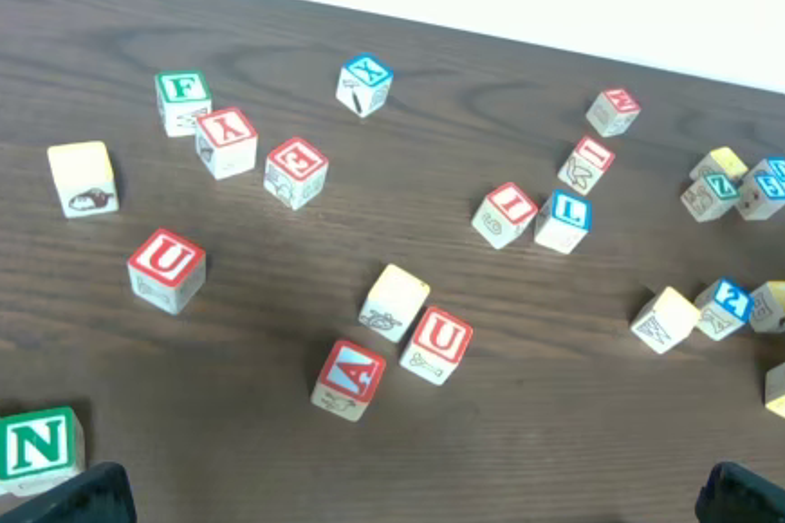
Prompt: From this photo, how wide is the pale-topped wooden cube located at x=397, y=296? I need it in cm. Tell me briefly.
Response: About 3.0 cm, judging by the image.

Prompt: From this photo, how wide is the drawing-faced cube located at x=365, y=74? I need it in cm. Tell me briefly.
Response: About 4.1 cm, judging by the image.

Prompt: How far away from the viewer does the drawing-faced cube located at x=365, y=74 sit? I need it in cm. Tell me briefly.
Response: Roughly 44.9 cm from the viewpoint.

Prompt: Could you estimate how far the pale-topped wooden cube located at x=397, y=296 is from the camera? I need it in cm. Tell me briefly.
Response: 35.1 cm, roughly.

